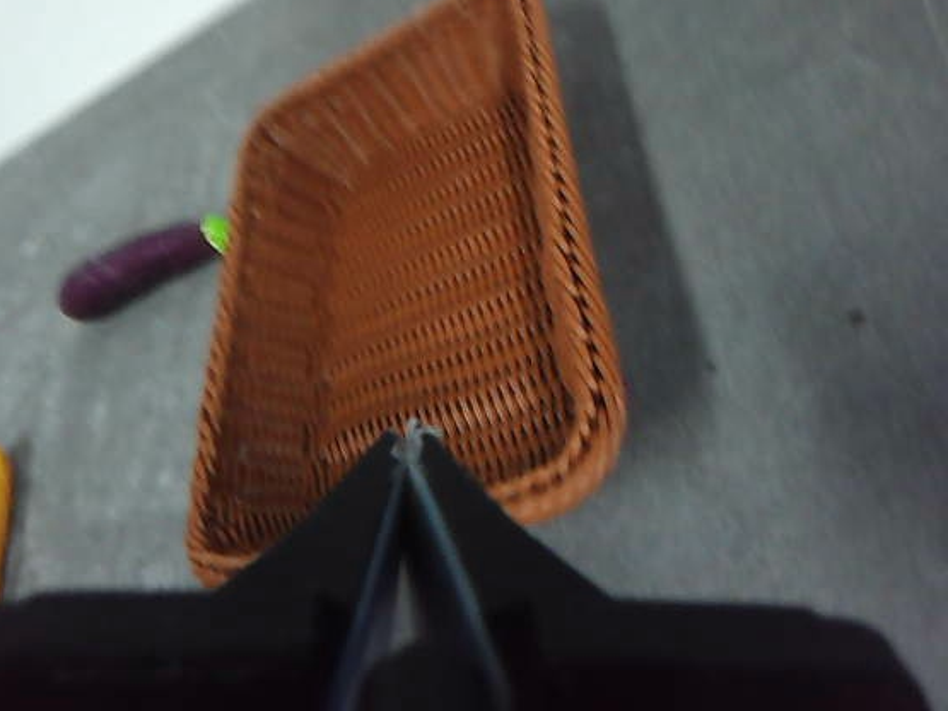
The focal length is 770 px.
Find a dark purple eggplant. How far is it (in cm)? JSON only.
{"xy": [137, 265], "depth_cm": 51.9}
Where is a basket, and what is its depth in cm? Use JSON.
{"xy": [410, 276], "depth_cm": 39.6}
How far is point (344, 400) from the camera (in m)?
0.383
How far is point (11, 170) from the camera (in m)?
0.808
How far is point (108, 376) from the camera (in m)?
0.523
